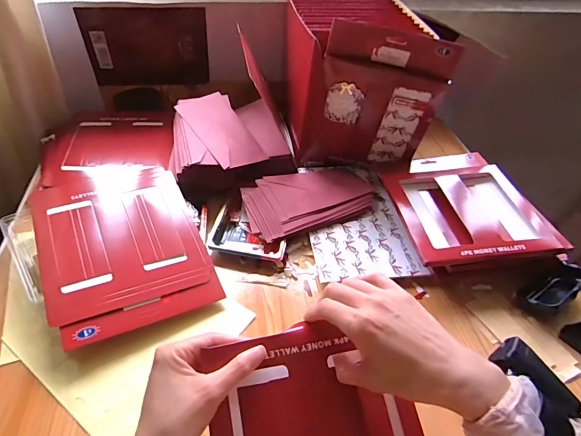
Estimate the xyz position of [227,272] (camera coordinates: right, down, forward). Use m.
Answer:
(-0.092, 0.079, 0.554)

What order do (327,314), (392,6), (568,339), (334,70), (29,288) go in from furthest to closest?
1. (392,6)
2. (334,70)
3. (568,339)
4. (29,288)
5. (327,314)

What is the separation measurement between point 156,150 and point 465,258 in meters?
0.547

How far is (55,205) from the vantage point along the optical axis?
1.786ft

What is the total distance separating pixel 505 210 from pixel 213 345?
0.498 m

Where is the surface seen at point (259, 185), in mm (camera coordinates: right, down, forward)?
(-50, -52, 613)

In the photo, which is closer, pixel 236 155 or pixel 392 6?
pixel 236 155

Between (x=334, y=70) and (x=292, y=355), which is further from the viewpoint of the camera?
(x=334, y=70)

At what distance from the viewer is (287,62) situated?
2.576 feet

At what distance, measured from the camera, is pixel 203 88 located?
0.832m

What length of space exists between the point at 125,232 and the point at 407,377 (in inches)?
15.98

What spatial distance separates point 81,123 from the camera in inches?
28.74

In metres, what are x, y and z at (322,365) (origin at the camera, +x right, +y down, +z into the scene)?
(0.030, 0.141, 0.369)

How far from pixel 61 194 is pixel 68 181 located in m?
0.043

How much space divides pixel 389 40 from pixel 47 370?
624 millimetres

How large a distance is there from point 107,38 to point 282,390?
0.707 meters

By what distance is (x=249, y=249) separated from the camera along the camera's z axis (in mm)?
594

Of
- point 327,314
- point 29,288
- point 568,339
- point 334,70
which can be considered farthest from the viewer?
point 334,70

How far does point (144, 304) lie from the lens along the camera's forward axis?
46.9cm

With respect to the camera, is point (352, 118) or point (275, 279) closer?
point (275, 279)

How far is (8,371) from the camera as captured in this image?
0.422m

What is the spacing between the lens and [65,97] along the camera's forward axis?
751mm

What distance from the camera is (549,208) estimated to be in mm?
1575
